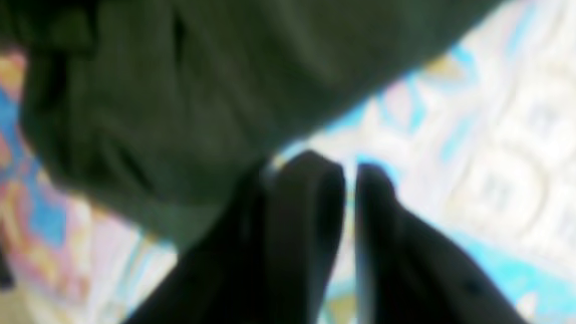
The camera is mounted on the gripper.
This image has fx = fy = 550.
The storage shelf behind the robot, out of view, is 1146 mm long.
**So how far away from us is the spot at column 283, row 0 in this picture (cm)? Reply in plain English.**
Close to 14.3 centimeters.

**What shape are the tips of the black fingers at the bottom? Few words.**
Rounded, blunt ends

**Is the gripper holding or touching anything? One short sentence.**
The gripper's fingers are up against the dark green fabric, but the blur makes it unclear whether they're gripping it.

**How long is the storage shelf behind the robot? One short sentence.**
The storage shelf is 1146 mm long.

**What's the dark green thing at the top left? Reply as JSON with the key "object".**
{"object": "dark green cloth"}

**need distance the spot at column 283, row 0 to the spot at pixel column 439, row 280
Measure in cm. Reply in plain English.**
8.9 centimeters

